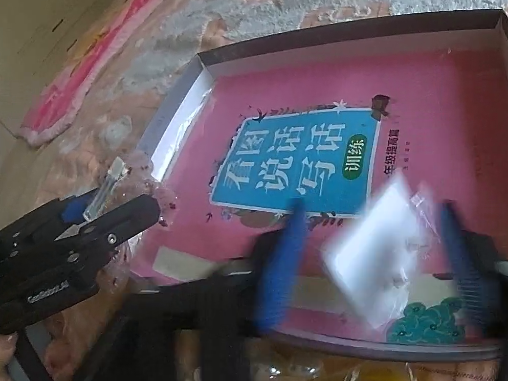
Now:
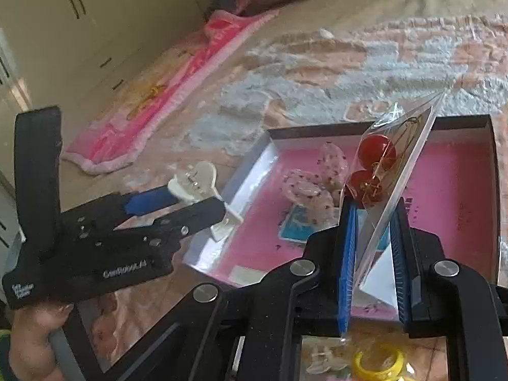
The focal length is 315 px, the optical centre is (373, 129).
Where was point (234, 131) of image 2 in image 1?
[168, 65]
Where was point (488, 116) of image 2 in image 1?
[501, 11]
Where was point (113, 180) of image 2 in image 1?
[52, 149]
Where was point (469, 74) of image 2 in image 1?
out of view
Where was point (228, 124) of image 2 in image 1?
[162, 58]
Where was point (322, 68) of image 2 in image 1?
out of view
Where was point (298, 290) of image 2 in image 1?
on the gripper
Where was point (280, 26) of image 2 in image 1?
out of view
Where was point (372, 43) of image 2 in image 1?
out of view
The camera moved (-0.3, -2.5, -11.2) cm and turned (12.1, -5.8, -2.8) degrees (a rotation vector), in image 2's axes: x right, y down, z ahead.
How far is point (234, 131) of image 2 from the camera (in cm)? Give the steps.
Same point in image 1: (168, 65)
Lens distortion: too large to triangulate
Estimated depth ≈ 52.8 cm
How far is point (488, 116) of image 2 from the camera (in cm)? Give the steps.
Same point in image 1: (501, 11)
Lens distortion: too large to triangulate
Estimated depth ≈ 33.3 cm
